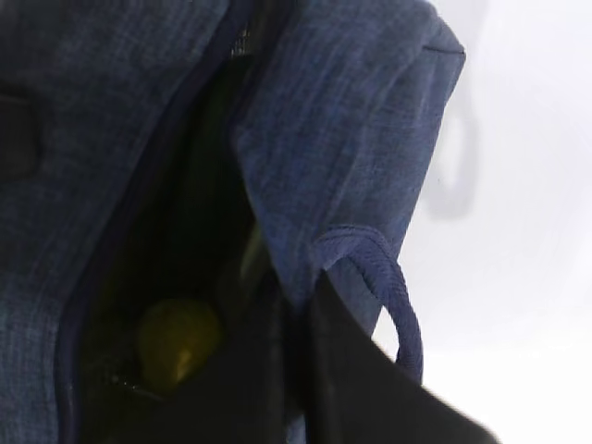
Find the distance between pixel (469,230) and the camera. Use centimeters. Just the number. 31.0
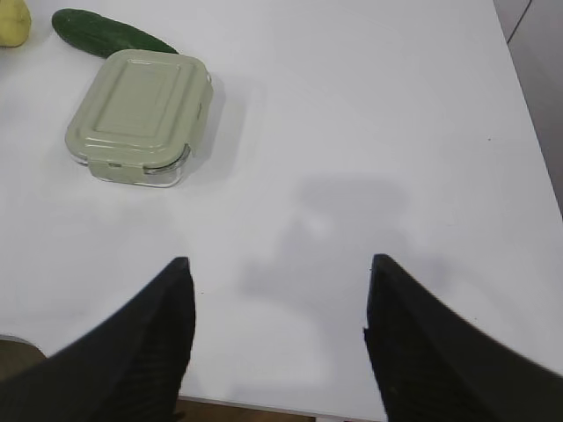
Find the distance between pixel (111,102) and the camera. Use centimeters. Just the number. 38.4
